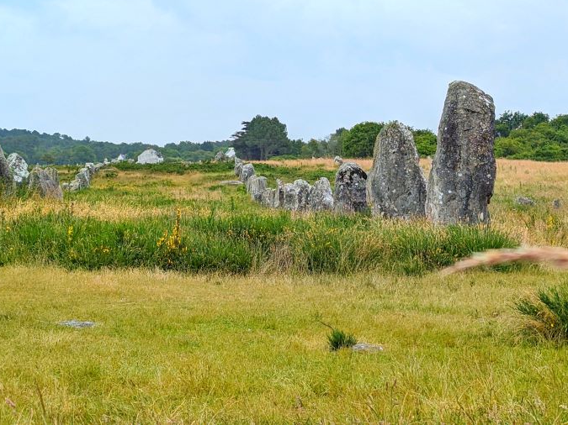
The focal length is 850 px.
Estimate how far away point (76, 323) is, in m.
8.707
